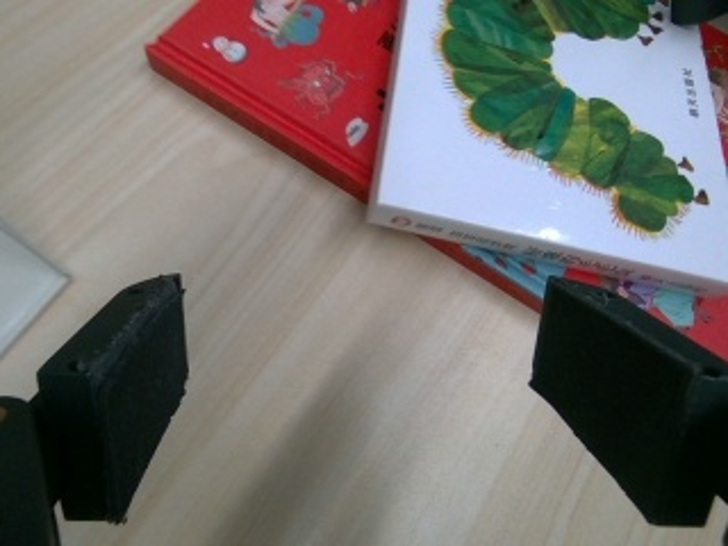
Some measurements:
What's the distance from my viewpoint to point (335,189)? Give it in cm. ~18.8 centimetres
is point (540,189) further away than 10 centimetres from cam Yes
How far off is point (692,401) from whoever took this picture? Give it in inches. ~2.7 inches
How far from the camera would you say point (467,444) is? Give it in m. ~0.166 metres
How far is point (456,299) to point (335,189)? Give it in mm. ~60 millimetres
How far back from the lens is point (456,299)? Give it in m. ~0.183 metres
